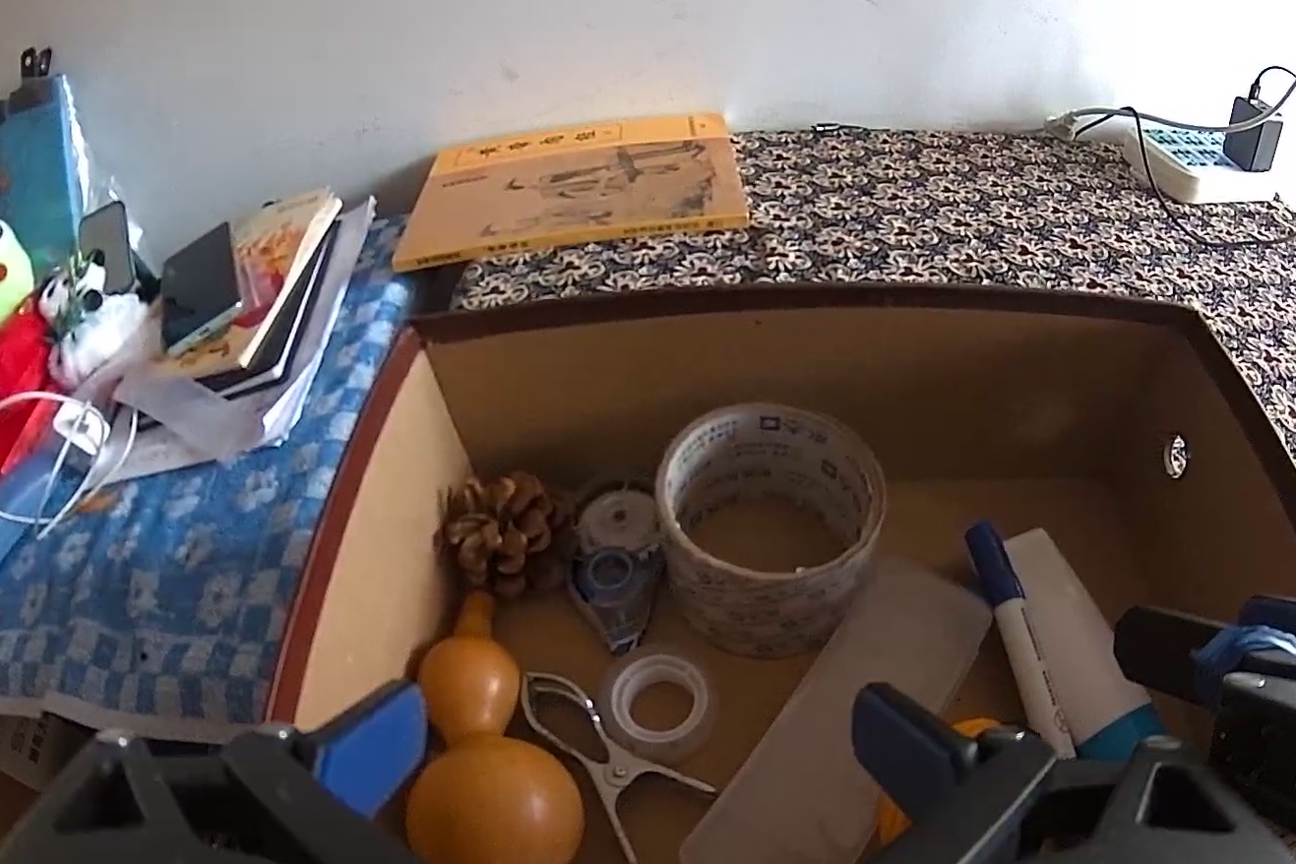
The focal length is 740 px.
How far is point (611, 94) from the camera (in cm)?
54.9
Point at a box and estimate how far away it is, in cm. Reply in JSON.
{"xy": [1018, 410], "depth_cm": 28.1}
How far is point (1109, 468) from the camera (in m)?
0.303
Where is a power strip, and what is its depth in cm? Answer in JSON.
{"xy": [1193, 171], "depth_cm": 44.4}
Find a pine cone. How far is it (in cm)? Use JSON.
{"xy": [504, 530], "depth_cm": 28.6}
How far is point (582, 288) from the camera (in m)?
0.442
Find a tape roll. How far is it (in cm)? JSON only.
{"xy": [744, 451], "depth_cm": 29.5}
